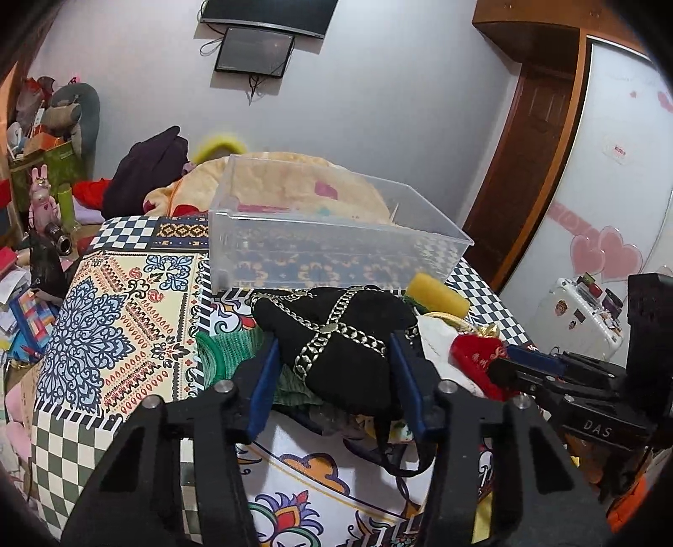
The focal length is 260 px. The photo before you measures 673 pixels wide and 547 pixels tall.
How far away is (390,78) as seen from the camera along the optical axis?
1353 millimetres

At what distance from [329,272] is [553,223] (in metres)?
1.402

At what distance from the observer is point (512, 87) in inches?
59.56

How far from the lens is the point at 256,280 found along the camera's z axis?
21.1 cm

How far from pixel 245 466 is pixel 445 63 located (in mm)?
2241

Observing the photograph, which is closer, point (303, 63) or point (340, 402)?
point (340, 402)

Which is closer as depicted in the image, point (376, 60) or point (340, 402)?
point (340, 402)

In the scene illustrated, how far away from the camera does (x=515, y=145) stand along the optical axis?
1657 mm

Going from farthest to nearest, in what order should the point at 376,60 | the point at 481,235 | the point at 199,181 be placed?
the point at 481,235
the point at 376,60
the point at 199,181

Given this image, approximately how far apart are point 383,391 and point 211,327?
137 millimetres

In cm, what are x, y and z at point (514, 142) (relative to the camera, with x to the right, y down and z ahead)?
(154.9, -112.7, 165.3)

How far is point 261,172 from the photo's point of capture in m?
0.299

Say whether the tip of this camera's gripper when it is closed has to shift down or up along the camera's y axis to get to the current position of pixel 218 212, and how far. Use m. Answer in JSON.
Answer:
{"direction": "up", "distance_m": 0.075}

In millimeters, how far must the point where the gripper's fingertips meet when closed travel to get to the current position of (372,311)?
24

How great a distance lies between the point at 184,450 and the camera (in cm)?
10.0

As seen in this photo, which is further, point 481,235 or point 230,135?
point 481,235

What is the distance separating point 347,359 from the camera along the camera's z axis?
0.105 m

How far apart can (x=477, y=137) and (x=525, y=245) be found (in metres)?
1.265

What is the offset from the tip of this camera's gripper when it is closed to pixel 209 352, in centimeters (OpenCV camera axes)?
(-8.0, 1.6, 1.2)

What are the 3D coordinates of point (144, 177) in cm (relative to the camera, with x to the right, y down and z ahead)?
(-59.0, -28.9, 59.1)

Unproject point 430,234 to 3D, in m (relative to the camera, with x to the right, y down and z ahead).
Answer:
(0.086, -0.034, 0.227)

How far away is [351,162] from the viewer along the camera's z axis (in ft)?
5.499

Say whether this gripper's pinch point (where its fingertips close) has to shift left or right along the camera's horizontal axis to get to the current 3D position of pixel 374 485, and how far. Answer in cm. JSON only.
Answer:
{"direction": "right", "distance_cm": 2.2}

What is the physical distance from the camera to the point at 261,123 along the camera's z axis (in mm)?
1324

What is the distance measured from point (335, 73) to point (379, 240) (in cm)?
157.6

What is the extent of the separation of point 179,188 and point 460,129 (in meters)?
2.079

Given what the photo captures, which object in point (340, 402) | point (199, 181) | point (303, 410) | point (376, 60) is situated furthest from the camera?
point (376, 60)
